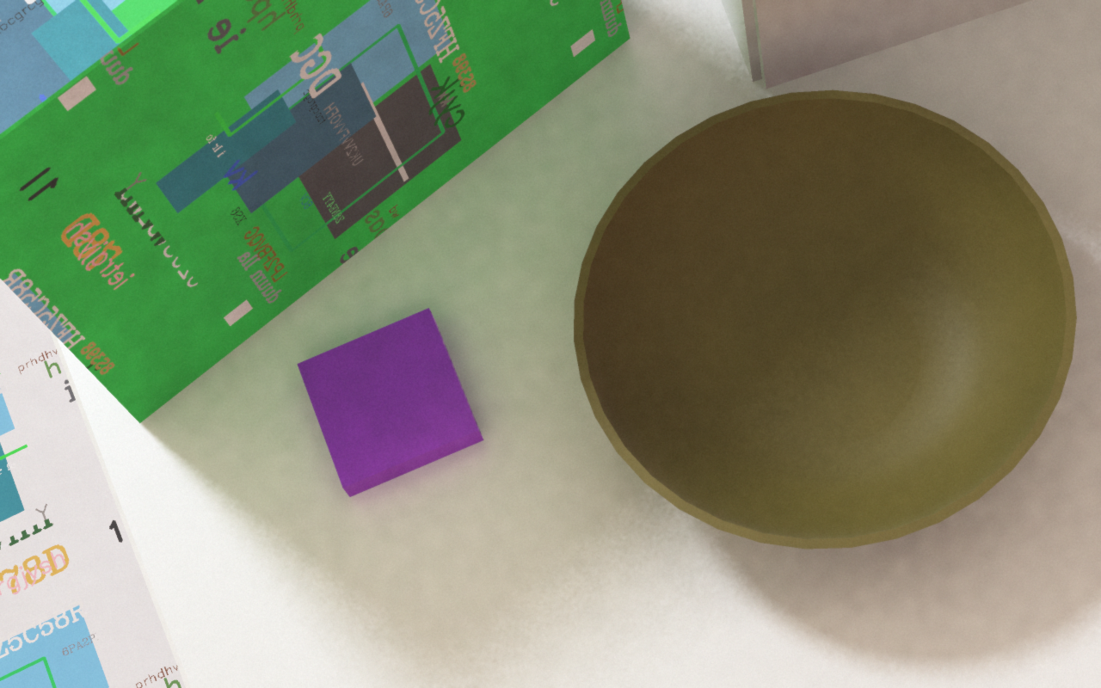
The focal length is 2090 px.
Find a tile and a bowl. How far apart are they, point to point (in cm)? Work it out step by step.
Tile: pixel (389, 402), depth ≈ 68.0 cm
Bowl: pixel (825, 319), depth ≈ 67.3 cm
Offset in the image plane ≈ 14.4 cm
Depth offset = 68.0 − 67.3 = 0.7 cm
Distance = √(offset in the image plane² + depth offset²) = √(14.4² + 0.7²) = 14.4 cm
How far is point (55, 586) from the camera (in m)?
1.56
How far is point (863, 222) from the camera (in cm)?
67.9
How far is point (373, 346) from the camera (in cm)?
68.8
